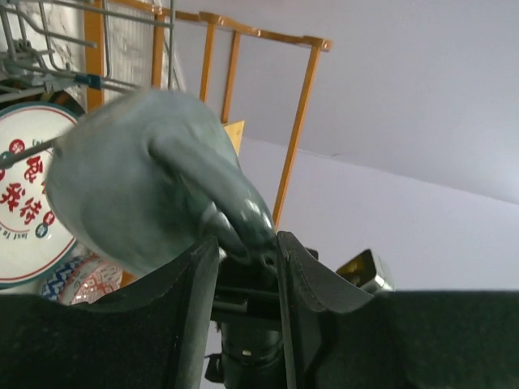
Input: In a vertically flipped version of this photo, is the dish rack at 24,64 on the left or right?
Output: left
Input: To move the grey-teal mug toward the middle of the image, do I slide it left or right?
Output: right
